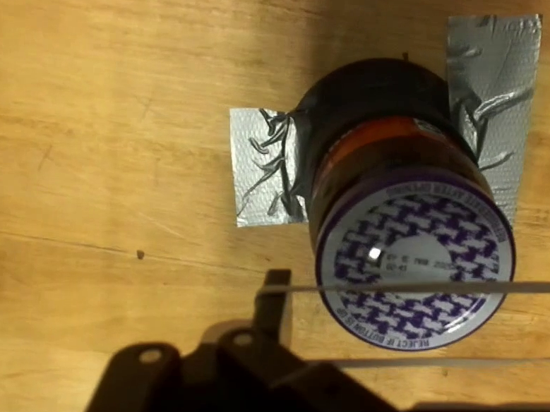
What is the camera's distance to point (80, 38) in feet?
0.936

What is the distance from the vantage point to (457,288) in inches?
6.49

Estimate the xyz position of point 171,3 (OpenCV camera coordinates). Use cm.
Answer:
(-5.2, -10.3, 27.3)

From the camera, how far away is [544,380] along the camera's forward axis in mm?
344

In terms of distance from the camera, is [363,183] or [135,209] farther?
[135,209]

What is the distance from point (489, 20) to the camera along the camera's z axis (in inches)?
10.20

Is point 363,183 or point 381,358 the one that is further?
point 381,358

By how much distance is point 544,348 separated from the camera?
13.11 inches

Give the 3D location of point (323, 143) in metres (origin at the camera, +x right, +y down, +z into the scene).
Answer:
(0.022, -0.029, 0.237)

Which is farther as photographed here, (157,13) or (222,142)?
(222,142)

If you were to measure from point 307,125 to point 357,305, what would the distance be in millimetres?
131

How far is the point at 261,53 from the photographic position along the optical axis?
0.278 m

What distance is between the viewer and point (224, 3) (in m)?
0.271

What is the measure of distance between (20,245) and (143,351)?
0.260 metres

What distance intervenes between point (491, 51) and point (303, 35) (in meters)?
0.100

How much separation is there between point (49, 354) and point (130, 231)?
0.377 feet

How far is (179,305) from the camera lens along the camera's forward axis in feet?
1.130

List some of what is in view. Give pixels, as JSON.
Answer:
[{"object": "thin pale rubber band", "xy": [415, 287]}]
